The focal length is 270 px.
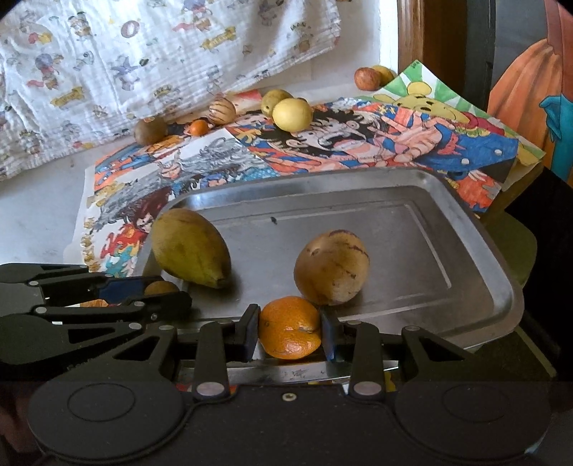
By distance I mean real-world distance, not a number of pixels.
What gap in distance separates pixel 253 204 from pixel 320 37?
0.467 meters

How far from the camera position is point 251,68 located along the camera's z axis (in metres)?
0.457

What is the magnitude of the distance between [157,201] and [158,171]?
9.6 cm

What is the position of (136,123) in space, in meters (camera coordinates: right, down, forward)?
(-0.293, -0.236, 0.414)

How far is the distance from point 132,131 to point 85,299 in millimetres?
431

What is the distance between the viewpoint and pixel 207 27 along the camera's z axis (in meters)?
0.349

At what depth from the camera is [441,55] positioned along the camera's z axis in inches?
18.54

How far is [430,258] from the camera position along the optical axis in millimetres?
194

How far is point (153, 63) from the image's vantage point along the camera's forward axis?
35.2 cm

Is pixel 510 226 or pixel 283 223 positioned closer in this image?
pixel 283 223

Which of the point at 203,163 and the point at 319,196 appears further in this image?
the point at 203,163

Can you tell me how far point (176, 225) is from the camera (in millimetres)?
181

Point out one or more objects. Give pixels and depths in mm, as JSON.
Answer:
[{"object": "orange", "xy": [287, 319], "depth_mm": 125}, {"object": "round fruit", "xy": [331, 267], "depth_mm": 151}, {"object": "mango", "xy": [190, 247], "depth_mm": 178}]

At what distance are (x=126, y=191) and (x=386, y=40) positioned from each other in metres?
0.696

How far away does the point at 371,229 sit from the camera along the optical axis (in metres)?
0.227

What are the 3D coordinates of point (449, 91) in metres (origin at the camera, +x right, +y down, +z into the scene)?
(0.374, -0.363, 0.463)

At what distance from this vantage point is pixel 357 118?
0.415 meters

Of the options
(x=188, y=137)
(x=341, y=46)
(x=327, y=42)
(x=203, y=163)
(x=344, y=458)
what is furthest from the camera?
(x=341, y=46)
